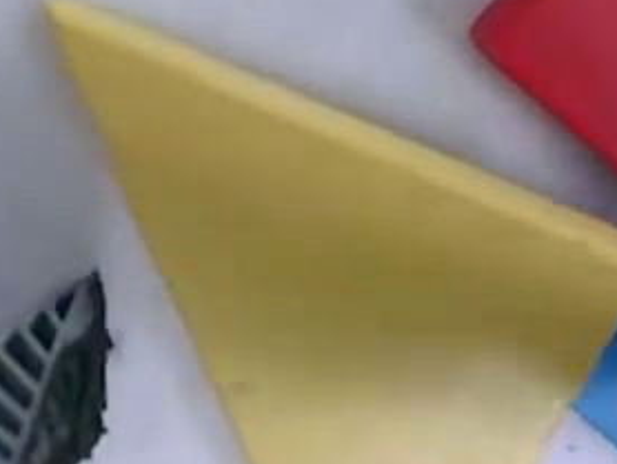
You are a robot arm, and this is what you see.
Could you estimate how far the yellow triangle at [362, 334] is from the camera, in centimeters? Somewhere near 12.2cm.
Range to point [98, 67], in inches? Somewhere near 4.3in.
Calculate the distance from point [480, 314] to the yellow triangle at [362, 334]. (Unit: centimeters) Looks like 1.4cm.
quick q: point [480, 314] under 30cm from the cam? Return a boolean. true
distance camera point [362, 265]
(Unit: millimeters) I'd say 119mm.
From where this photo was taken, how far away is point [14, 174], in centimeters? I'd say 11.3cm.
